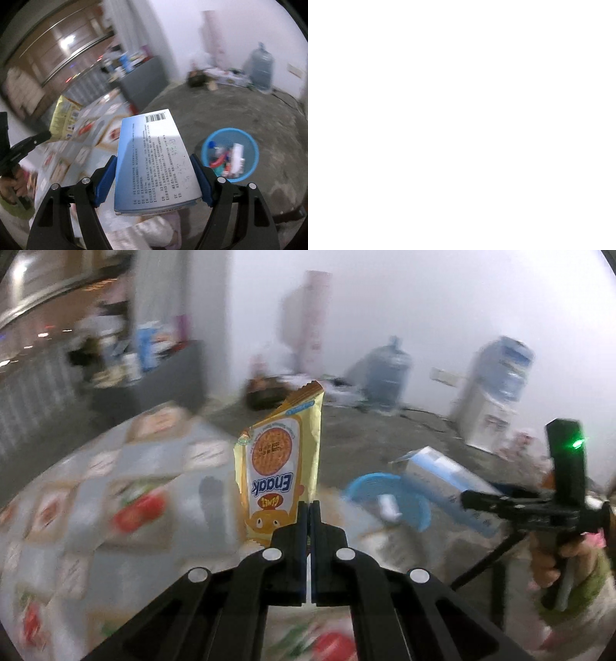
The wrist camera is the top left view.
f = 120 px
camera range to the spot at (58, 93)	1740 millimetres
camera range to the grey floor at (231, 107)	795 millimetres
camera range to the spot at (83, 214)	44 millimetres
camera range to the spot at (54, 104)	1785 millimetres
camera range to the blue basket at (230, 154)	458 millimetres
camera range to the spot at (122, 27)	973 millimetres
